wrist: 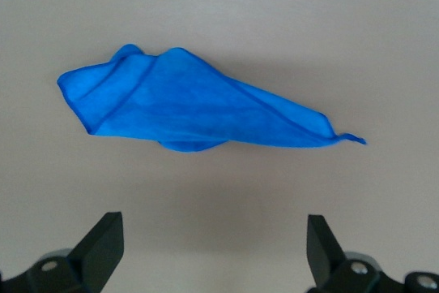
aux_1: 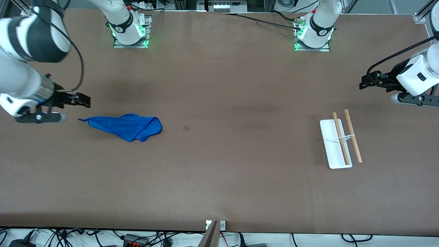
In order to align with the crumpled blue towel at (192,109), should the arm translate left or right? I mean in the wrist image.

left

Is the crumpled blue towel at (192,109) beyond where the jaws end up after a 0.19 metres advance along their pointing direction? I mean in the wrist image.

yes

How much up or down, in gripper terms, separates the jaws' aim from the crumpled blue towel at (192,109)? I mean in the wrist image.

0.024 metres up

